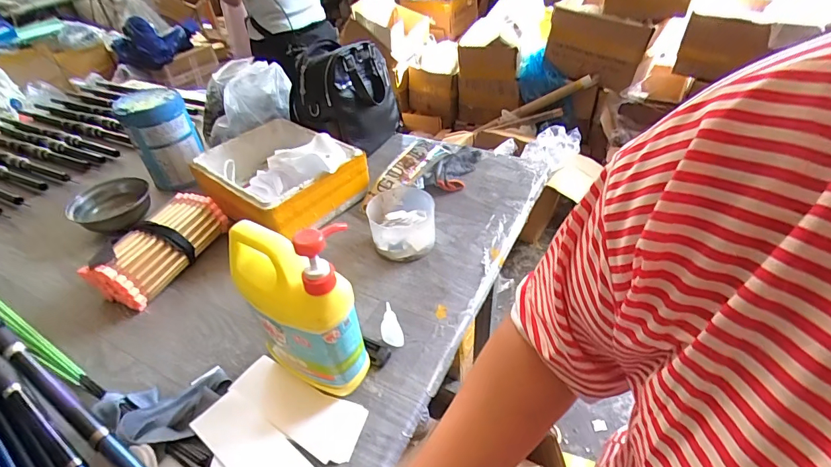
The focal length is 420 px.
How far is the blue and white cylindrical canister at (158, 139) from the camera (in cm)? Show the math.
Edges: (138, 91), (193, 186)
Actual span ≈ 24.6 cm
Apparent span = √((193 − 138)² + (186 − 91)²) = 110 px
Distance = focal length × actual span / apparent span = 420 × 24.6 / 110 = 93.9 cm
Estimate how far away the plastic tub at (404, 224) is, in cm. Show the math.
Edges: (400, 185), (400, 261)
Actual span ≈ 13.3 cm
Apparent span = 261 − 185 = 76 px
Distance = focal length × actual span / apparent span = 420 × 13.3 / 76 = 73.5 cm
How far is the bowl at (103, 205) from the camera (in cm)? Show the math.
Edges: (65, 215), (149, 187)
Actual span ≈ 18.1 cm
Apparent span = √((149 − 65)² + (215 − 187)²) = 89 px
Distance = focal length × actual span / apparent span = 420 × 18.1 / 89 = 85.4 cm
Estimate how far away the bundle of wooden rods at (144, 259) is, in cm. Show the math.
Edges: (104, 296), (210, 197)
Actual span ≈ 24.9 cm
Apparent span = √((210 − 104)² + (296 − 197)²) = 145 px
Distance = focal length × actual span / apparent span = 420 × 24.9 / 145 = 72.1 cm
